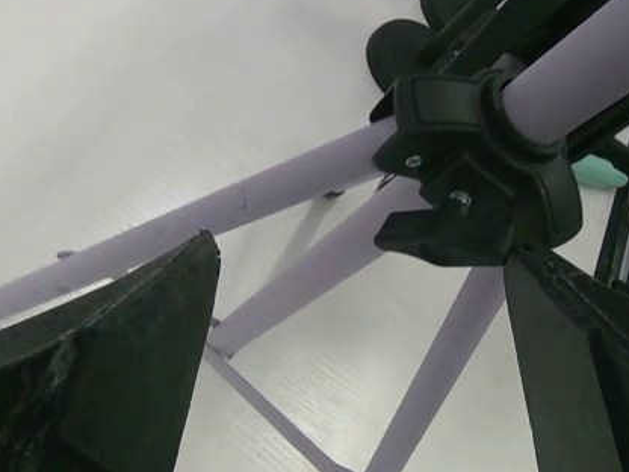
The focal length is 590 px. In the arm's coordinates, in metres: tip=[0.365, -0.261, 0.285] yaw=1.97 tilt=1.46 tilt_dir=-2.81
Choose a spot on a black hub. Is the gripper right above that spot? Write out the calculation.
Black hub: pixel (483, 164)
Spot straight below the gripper: (151, 421)
Offset right in the image ~ 0.018 m
Offset up in the image ~ 0.017 m
Image right, in the arm's axes = (cos(yaw), sin(yaw)) = (cos(1.97), sin(1.97)) = (-0.389, 0.921)
Image up, in the arm's axes = (-sin(yaw), cos(yaw)) = (-0.921, -0.389)
Move = offset right * image right + offset up * image up = 0.018 * (-0.389, 0.921) + 0.017 * (-0.921, -0.389) = (-0.023, 0.010) m
Target = tip + move = (0.365, -0.261) + (-0.023, 0.010) = (0.342, -0.251) m
Length of the move = sqrt((-0.023)**2 + 0.010**2) = 0.025 m
Lined up (within 0.02 m)? 0.025 >= 0.02, so no
